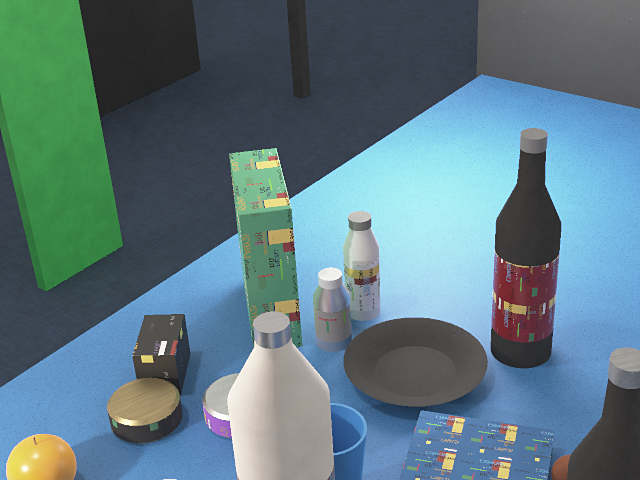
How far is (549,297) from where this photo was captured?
1.200 meters

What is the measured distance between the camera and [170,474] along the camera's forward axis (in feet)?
3.673

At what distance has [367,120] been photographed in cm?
382.6

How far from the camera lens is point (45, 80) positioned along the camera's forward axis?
2.707m

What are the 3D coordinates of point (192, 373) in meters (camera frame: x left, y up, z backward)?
(0.161, -0.168, -1.272)

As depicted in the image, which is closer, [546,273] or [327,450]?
[327,450]

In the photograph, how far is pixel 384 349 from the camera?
128.2 cm

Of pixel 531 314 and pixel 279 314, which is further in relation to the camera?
pixel 531 314

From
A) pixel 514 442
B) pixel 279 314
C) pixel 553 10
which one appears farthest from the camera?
pixel 553 10

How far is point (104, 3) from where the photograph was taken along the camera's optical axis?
383.9cm

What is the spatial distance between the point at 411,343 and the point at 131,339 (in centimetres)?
37.1

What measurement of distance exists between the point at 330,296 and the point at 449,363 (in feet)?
0.558

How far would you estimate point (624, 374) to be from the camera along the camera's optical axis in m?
0.765

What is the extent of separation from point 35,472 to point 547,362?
620 millimetres

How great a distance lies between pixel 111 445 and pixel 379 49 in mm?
3507

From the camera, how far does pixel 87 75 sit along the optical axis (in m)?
2.817

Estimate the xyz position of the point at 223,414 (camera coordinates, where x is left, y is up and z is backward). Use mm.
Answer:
(110, -199, -1148)
